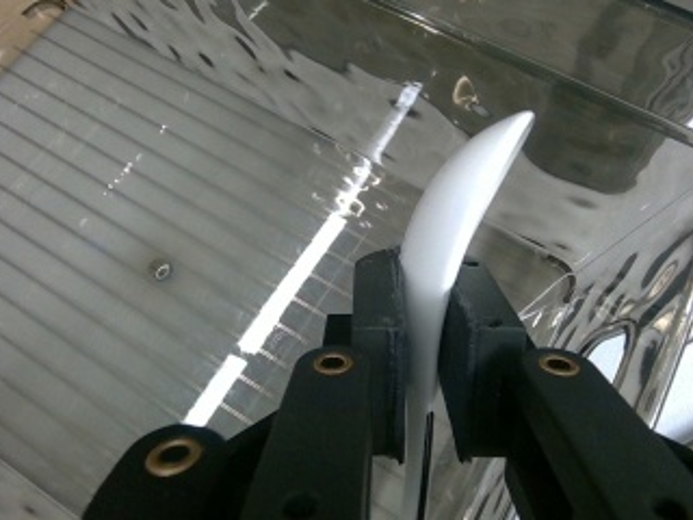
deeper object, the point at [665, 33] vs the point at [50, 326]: point at [50, 326]
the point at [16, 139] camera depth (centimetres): 19.2
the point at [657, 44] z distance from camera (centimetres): 10.9
